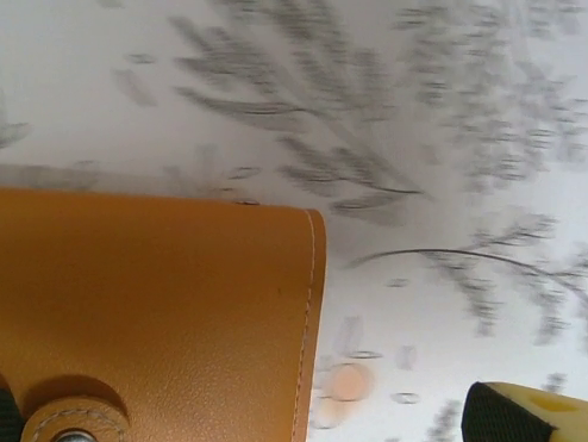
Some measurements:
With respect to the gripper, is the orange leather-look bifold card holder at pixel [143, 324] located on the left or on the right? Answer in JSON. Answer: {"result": "left"}
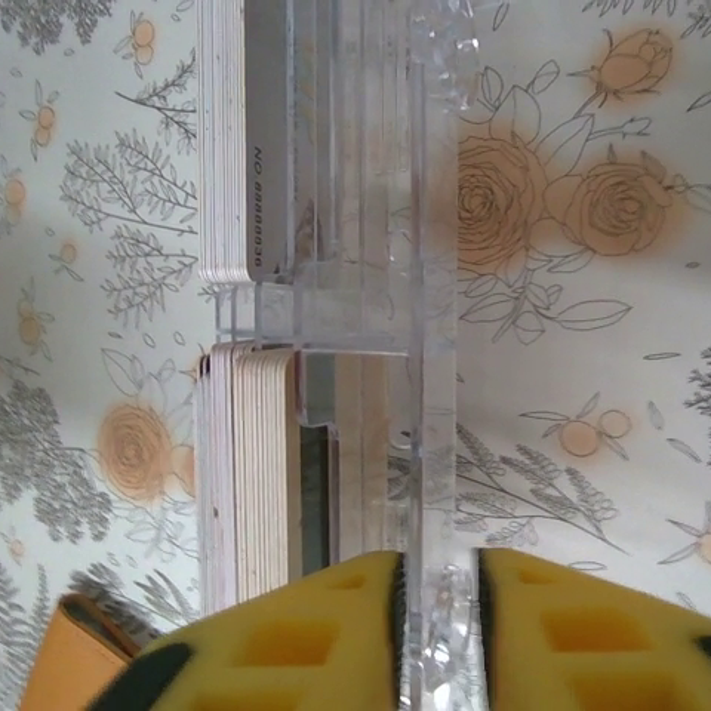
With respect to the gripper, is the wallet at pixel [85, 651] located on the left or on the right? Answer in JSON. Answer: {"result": "left"}
